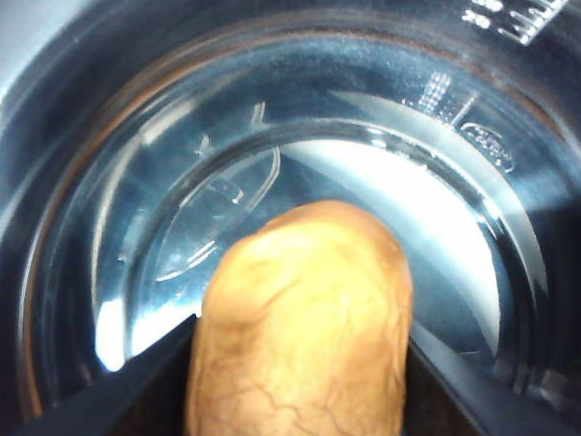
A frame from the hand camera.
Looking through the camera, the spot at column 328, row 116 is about 160 mm away.
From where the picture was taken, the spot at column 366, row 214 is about 96 mm away.
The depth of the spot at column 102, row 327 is 158 mm.
